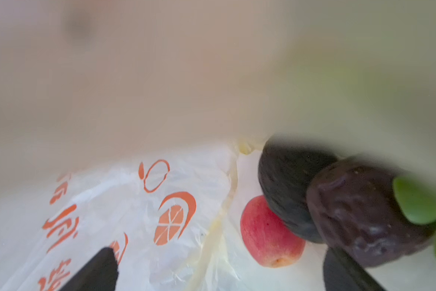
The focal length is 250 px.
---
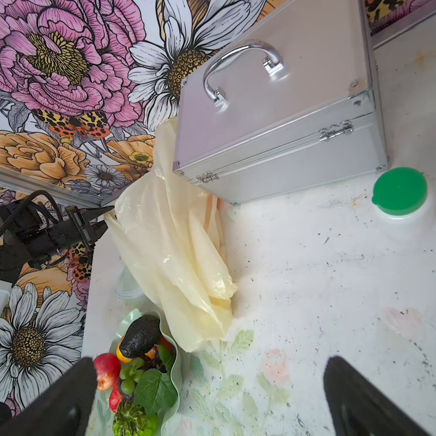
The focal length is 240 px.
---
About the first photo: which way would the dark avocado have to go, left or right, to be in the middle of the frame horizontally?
left
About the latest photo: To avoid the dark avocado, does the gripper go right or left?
right
